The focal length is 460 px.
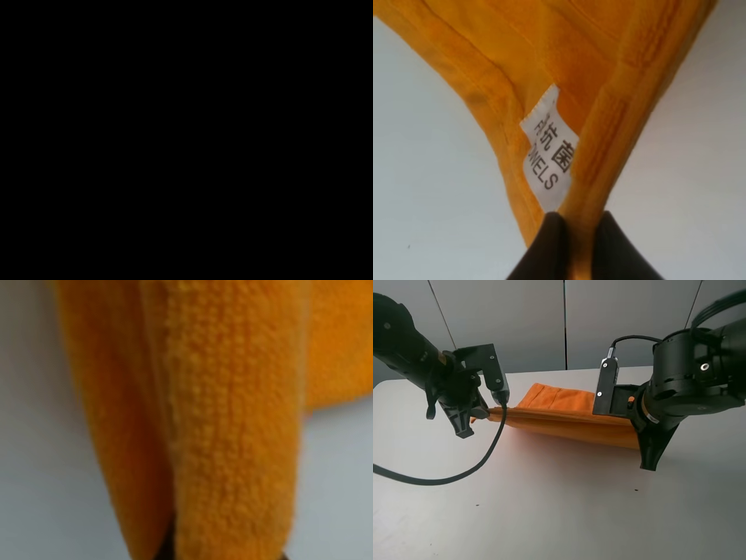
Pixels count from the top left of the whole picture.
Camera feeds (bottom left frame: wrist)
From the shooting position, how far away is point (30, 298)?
0.169 m

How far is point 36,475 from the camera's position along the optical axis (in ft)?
0.656

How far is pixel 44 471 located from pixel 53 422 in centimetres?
2.2

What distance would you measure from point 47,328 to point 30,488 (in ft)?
0.228

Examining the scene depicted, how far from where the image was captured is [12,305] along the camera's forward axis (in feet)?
0.549

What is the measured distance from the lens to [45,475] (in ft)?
0.661

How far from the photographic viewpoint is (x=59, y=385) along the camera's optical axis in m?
0.188

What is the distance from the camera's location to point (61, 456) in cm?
20.1

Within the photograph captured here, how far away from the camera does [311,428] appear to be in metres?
0.265

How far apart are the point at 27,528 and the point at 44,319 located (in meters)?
0.092

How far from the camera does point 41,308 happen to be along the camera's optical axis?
17.2cm

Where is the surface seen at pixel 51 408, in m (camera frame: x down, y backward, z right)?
(-0.005, -0.190, -0.055)

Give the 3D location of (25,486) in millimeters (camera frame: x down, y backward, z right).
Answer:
(28, -200, -68)

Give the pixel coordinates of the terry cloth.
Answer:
(231, 372)
